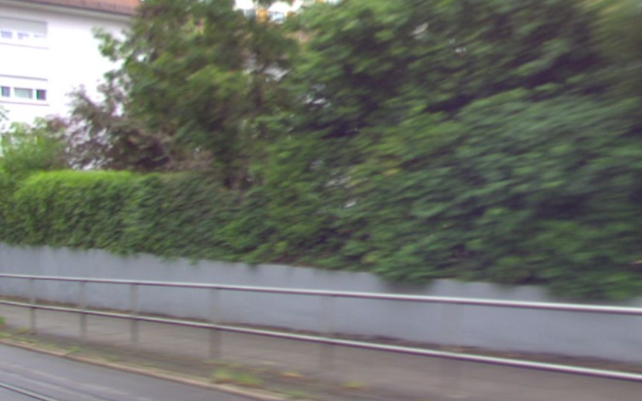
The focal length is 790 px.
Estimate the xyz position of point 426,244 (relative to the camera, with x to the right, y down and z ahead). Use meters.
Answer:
(1.34, 0.55, 9.99)

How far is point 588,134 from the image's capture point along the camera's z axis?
323 inches

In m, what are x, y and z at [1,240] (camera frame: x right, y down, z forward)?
(-8.53, 1.11, 23.43)

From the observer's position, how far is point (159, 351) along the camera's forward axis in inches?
421

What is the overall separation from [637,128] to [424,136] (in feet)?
9.88

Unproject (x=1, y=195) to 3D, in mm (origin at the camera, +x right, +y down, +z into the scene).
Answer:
(-8061, -94, 22222)

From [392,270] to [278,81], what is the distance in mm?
4703

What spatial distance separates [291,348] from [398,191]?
2.39 meters

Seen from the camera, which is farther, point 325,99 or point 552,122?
point 325,99

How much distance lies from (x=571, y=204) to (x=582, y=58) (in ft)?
7.27

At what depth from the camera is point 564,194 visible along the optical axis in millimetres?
8250

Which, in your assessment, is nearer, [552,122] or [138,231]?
[552,122]

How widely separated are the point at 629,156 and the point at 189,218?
9.09 meters

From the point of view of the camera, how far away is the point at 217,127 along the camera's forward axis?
14.6 meters

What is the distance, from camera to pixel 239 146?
14199mm

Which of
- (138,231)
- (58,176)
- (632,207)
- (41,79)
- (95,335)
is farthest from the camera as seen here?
(41,79)

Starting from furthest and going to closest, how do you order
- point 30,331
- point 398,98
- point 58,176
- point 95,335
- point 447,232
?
point 58,176, point 30,331, point 95,335, point 398,98, point 447,232

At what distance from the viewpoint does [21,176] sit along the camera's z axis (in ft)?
70.9

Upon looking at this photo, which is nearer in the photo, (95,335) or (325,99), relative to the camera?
(95,335)

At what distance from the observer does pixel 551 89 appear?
9.45m

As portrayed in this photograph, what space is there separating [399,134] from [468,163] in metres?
1.44

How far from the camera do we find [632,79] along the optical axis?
8.37 meters

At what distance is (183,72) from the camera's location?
13825 mm
